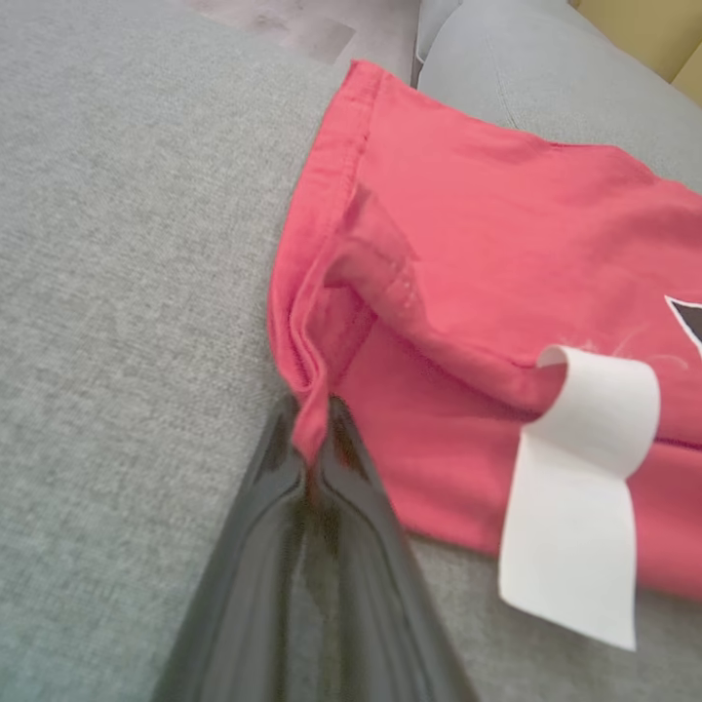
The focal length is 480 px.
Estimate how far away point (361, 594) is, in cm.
6.3
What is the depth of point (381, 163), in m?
0.182
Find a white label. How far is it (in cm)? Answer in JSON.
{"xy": [577, 487], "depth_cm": 9.7}
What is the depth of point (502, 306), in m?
0.139
